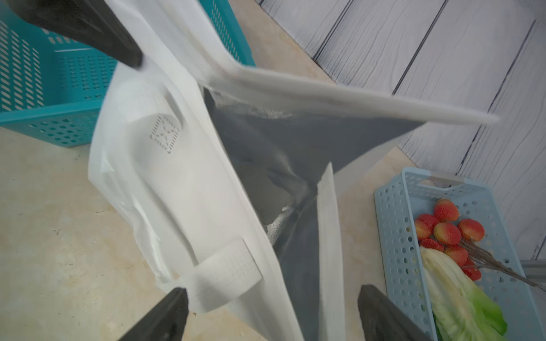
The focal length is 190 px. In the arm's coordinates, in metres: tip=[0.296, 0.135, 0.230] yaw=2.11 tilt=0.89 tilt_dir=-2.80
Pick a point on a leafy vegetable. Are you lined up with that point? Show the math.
Leafy vegetable: at (469, 315)
Spot straight below the gripper: (238, 274)
Gap right in the picture ~ 0.326 m
Gap up in the picture ~ -0.047 m
Picture right, in the arm's axes = (cos(yaw), sin(yaw)) = (cos(2.11), sin(2.11)) = (-0.513, 0.858)
Picture up, in the arm's axes = (-sin(yaw), cos(yaw)) = (-0.858, -0.513)
Move = gap right * picture right + gap up * picture up = 0.326 * (-0.513, 0.858) + (-0.047) * (-0.858, -0.513) = (-0.127, 0.304) m
Target = tip + move = (0.296, 0.135) + (-0.127, 0.304) = (0.169, 0.439) m
Distance to move = sqrt((-0.127)**2 + 0.304**2) = 0.329 m
Lined up (within 0.02 m)? 0.329 >= 0.02, so no
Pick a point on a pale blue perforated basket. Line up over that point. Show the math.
Pale blue perforated basket: at (404, 199)
Spot straight below the gripper: (238, 274)
Gap right in the picture ~ 0.257 m
Gap up in the picture ~ 0.107 m
Picture right, in the arm's axes = (cos(yaw), sin(yaw)) = (cos(2.11), sin(2.11)) = (-0.513, 0.858)
Picture up, in the arm's axes = (-sin(yaw), cos(yaw)) = (-0.858, -0.513)
Move = gap right * picture right + gap up * picture up = 0.257 * (-0.513, 0.858) + 0.107 * (-0.858, -0.513) = (-0.224, 0.166) m
Target = tip + move = (0.296, 0.135) + (-0.224, 0.166) = (0.072, 0.301) m
Distance to move = sqrt((-0.224)**2 + 0.166**2) = 0.279 m
Already lined up (within 0.02 m)? 0.279 >= 0.02, so no
